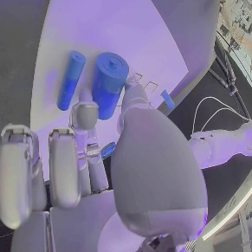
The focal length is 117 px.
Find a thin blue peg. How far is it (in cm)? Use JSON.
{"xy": [69, 80], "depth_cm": 9.5}
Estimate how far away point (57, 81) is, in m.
0.104
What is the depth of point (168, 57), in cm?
18.8
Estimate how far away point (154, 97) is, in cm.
28.2
